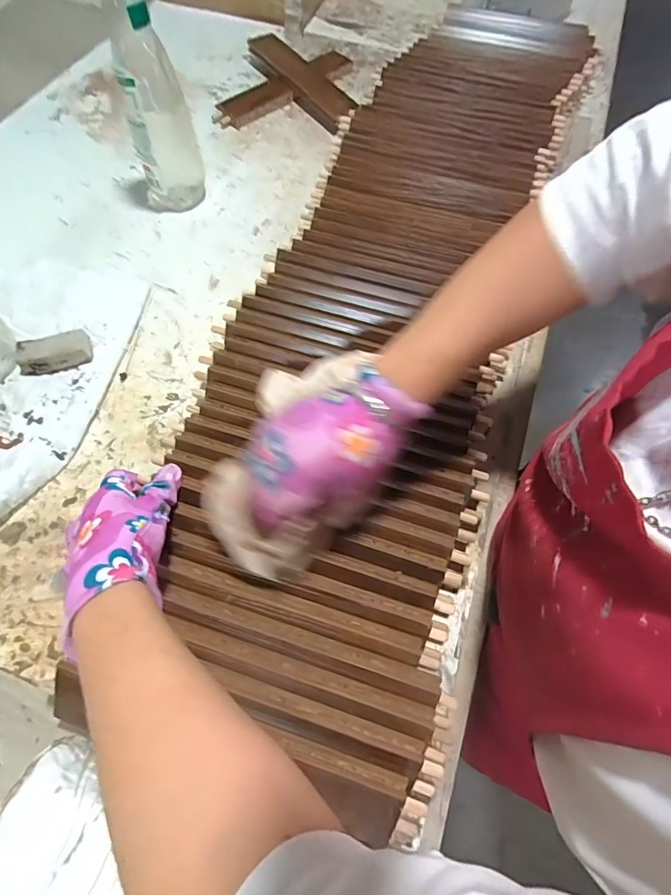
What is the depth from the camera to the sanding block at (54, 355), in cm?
45.7
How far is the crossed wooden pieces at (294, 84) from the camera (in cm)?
68.8
